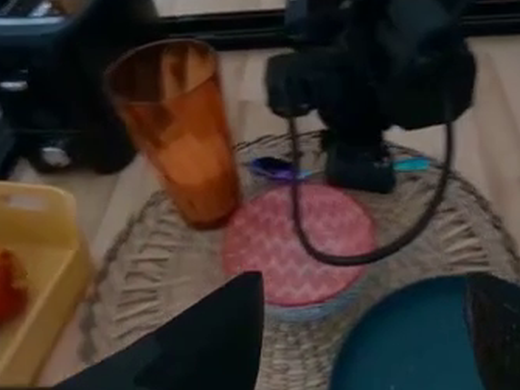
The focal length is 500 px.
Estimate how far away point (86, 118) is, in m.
0.51
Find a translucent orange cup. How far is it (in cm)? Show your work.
Pixel: (163, 83)
Edges: (155, 42), (190, 224)
Span in the image = √((190 - 155)² + (224 - 42)²) = 185 px
Actual span ≈ 16.3 cm
Depth = focal length · actual span / span in the image = 500 · 16.3 / 185 = 44.1 cm
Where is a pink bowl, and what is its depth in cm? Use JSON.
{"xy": [301, 282], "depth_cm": 37.2}
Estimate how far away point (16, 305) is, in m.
0.42
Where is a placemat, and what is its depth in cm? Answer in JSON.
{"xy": [160, 274], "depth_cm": 45.7}
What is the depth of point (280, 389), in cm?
37.8
